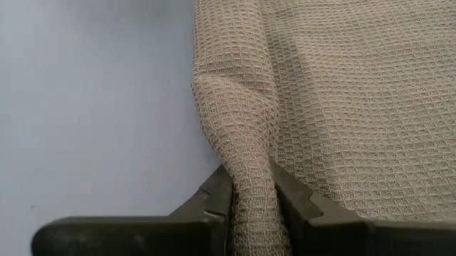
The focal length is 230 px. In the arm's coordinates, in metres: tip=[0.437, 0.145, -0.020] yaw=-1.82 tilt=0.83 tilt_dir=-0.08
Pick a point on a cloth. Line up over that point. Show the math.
Cloth: pixel (323, 84)
Going straight down, the gripper lands at: (251, 168)
Gap right in the picture ≈ 0.043 m
Gap up in the picture ≈ 0.050 m
Picture right, in the arm's axes = (cos(yaw), sin(yaw)) = (cos(-1.82), sin(-1.82)) = (-0.247, -0.969)
Picture up, in the arm's axes = (-sin(yaw), cos(yaw)) = (0.969, -0.247)
Move = gap right × picture right + gap up × picture up = 0.043 × (-0.247, -0.969) + 0.050 × (0.969, -0.247) = (0.038, -0.054) m
Goal = tip + move = (0.437, 0.145) + (0.038, -0.054) = (0.475, 0.091) m
Distance to move = √(0.038² + (-0.054)²) = 0.066 m
Lined up before the move (within 0.02 m)? 0.066 ≥ 0.02, so no
